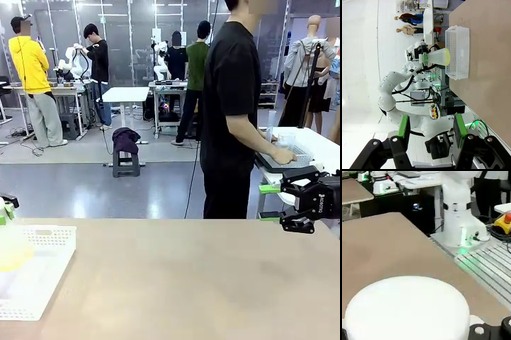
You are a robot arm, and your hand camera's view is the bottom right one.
Question: Depth estimate for the white cap at (x=407, y=325), please. I need it in millimetres.
Answer: about 97 mm

Question: Please report how much more distance separates the camera from the spot at pixel (x=380, y=197) than from the spot at pixel (x=428, y=243). I need it in millimetres.
Answer: about 1179 mm

Question: What's the camera's distance to the spot at pixel (x=371, y=277) (millimetres)?
Answer: about 602 mm

Question: The spot at pixel (x=413, y=326) is how far from the camera (millimetres)?
Answer: about 96 mm

Question: Could you figure out which of the spot at pixel (x=425, y=250) and the spot at pixel (x=503, y=243) is farther away?
Answer: the spot at pixel (x=503, y=243)

